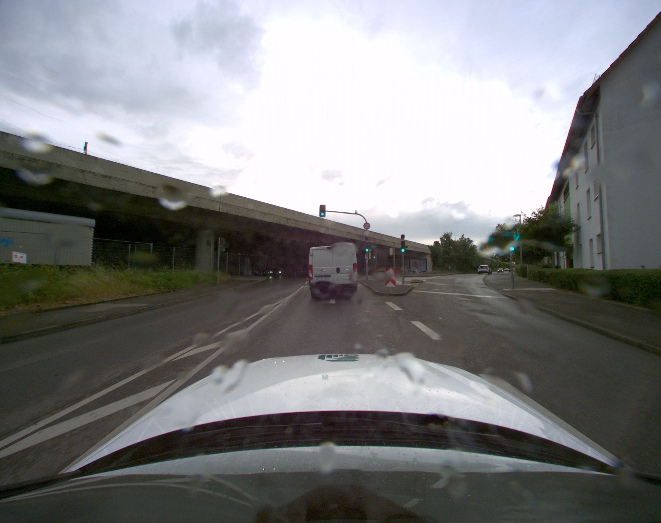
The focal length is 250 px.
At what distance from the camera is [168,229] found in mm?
24541

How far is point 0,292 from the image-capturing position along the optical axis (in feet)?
22.3

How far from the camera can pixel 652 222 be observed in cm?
1006

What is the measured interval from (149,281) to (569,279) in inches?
800

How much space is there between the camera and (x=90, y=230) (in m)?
12.5

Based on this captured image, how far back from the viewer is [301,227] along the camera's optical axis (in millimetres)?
27004

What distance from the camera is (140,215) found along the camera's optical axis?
1850cm

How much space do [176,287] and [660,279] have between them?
18404 mm

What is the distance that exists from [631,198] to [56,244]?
25.4 m

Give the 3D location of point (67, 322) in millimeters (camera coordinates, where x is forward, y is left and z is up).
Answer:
(6161, 6654, -1541)

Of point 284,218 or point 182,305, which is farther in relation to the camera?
point 284,218

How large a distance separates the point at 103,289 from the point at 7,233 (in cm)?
602

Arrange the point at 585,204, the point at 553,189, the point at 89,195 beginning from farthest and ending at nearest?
1. the point at 553,189
2. the point at 89,195
3. the point at 585,204

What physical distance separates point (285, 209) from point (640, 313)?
23.9m

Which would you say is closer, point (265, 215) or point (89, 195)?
point (89, 195)

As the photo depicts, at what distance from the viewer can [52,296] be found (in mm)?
7790

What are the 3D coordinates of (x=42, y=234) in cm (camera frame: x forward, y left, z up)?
(1121, 1326, 116)

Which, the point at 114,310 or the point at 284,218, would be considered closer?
the point at 114,310

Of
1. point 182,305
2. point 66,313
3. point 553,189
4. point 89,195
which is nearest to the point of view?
point 66,313

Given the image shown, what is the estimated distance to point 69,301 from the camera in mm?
8015

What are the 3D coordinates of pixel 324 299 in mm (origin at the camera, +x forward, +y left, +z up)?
(10204, 445, -1589)

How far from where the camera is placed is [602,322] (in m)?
5.99

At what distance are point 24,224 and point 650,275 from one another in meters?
23.5
